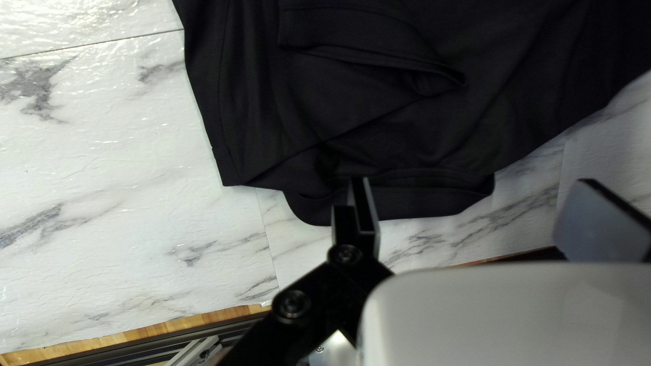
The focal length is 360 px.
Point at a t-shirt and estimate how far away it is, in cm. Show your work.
Pixel: (405, 93)
Endpoints: (201, 112), (592, 112)
Apparent size = 592 - 201 = 391 px
Actual size ≈ 35.0 cm
Depth = focal length × actual size / apparent size = 360 × 35.0 / 391 = 32.2 cm
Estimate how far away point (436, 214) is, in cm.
33.3
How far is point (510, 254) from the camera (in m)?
0.401
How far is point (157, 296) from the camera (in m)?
0.363
